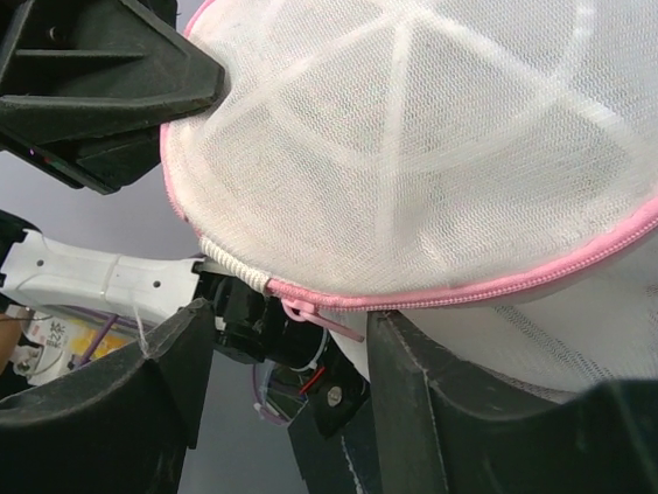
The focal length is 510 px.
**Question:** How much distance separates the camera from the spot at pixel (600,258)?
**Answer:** About 114 millimeters from the camera.

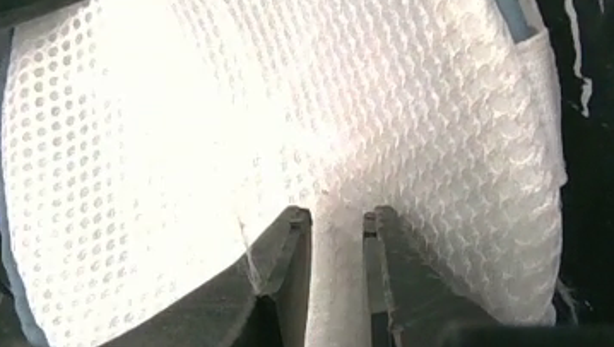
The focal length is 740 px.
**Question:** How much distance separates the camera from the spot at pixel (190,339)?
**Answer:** About 82 millimeters from the camera.

